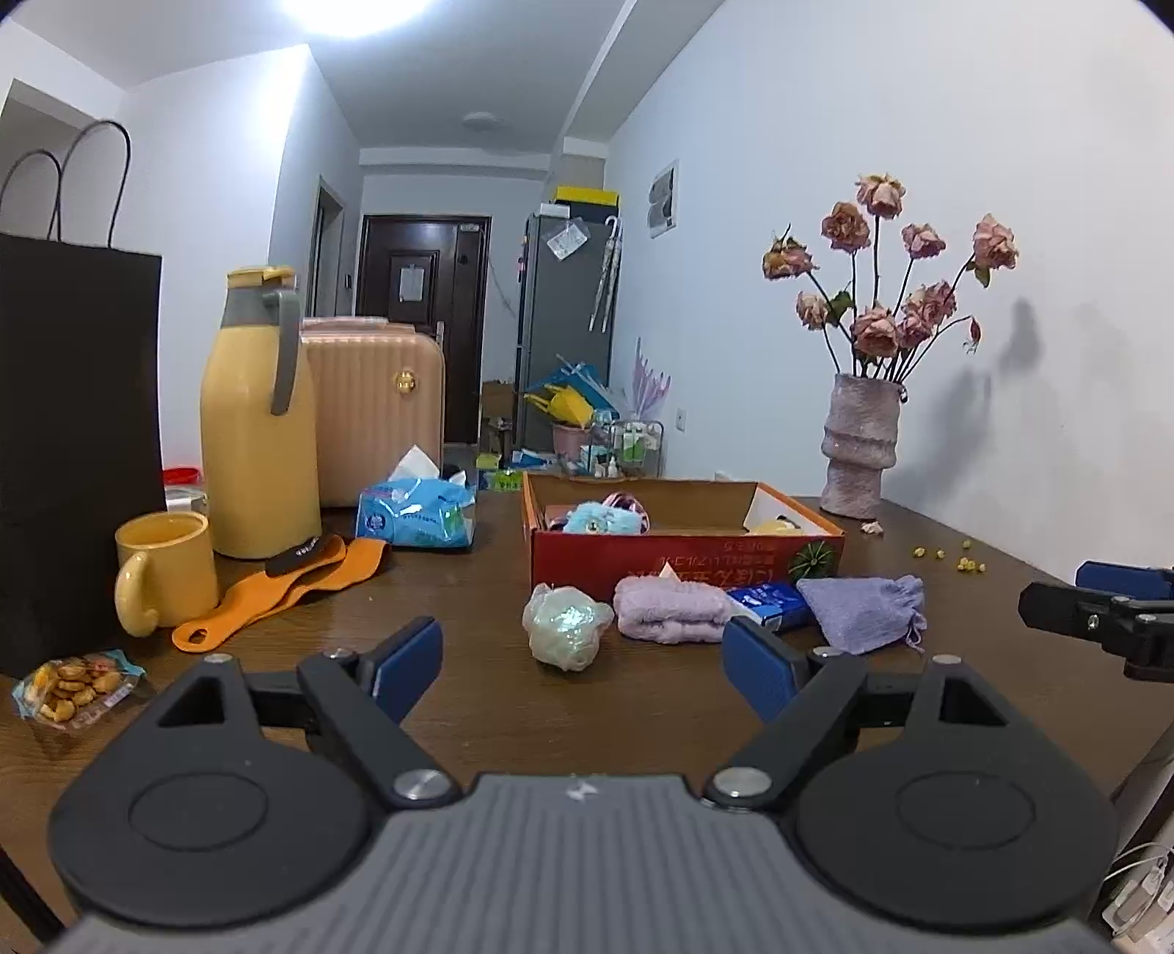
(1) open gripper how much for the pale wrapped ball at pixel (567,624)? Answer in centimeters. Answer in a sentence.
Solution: The pale wrapped ball at pixel (567,624) is approximately 5.9 centimeters in width.
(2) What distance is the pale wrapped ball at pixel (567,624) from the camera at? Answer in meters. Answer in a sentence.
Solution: The distance between the lens and the pale wrapped ball at pixel (567,624) is 0.374 meters.
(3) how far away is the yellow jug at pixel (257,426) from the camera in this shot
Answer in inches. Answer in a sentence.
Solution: In this image, the depth of the yellow jug at pixel (257,426) is roughly 18.9 inches.
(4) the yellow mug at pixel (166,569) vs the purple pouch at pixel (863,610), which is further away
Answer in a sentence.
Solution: Out of the yellow mug at pixel (166,569) and the purple pouch at pixel (863,610), the one further from the camera is the purple pouch.
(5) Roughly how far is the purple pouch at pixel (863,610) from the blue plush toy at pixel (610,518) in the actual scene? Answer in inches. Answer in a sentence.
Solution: The distance from the purple pouch at pixel (863,610) to the blue plush toy at pixel (610,518) is 10.3 inches.
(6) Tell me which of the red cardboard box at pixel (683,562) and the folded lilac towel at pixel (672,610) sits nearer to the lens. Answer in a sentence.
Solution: Of the two, the red cardboard box at pixel (683,562) and the folded lilac towel at pixel (672,610), the one nearest the camera is the folded lilac towel.
